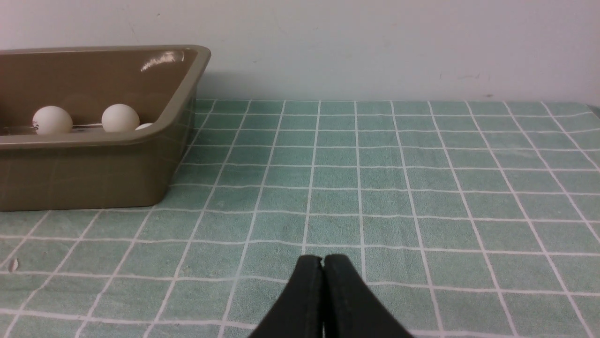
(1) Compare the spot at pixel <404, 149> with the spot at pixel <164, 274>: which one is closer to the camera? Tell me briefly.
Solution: The spot at pixel <164, 274> is closest.
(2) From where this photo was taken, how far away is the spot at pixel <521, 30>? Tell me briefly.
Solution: The depth is 52.1 centimetres.
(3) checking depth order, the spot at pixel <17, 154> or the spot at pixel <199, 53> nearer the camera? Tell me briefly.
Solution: Pretty sure it's the spot at pixel <17, 154>.
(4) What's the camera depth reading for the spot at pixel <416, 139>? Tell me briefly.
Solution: 48.7 centimetres or so.
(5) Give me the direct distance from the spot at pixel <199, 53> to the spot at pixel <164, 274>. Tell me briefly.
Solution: Roughly 25.6 centimetres in a straight line.
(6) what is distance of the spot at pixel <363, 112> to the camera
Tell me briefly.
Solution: It's about 54.2 centimetres away.
